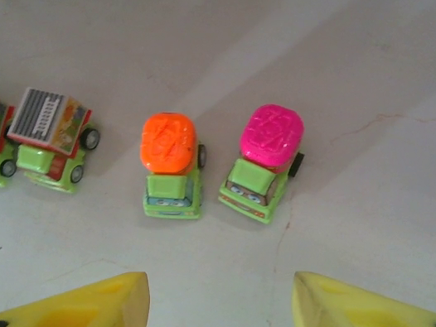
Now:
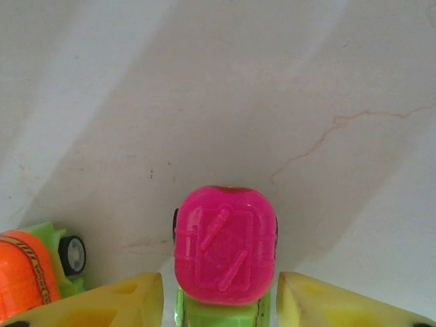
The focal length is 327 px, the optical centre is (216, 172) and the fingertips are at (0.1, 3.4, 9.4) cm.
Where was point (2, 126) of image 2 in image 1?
[182, 84]
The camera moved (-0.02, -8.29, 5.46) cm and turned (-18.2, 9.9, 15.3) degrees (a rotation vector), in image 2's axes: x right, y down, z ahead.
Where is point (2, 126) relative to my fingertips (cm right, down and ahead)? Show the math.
Same point in image 1: (182, 84)
Lens distortion: small
Without the rotation = (182, 84) rotated by (18.2, -9.9, -15.3) degrees = (71, -24)
Parallax in y = -24 − 126 = -150 px
Pixels from centre = -24 − 172 = -196 px
Depth = (focal length × move down − pixels from centre × move ahead) ÷ parallax = (327 × (-8.29) − (-196) × 5.46) ÷ (-150) = (-2710.83 − (-1070.16)) ÷ (-150) = -1640.67 ÷ (-150) = 10.9 cm
Right of the camera = (x − centre x) × depth ÷ focal length = (2 − 216) × 10.9 ÷ 327 = -7.1 cm
Down from the camera = (y − centre y) × depth ÷ focal length = (126 − 172) × 10.9 ÷ 327 = -1.5 cm
From the fingertips = (right, down, depth) − fingertips = (-7.1, -1.5, 10.9) − (0.1, 3.4, 9.4) = (-7.2, -4.9, 1.5) cm
Is that point where the fingertips would close? no
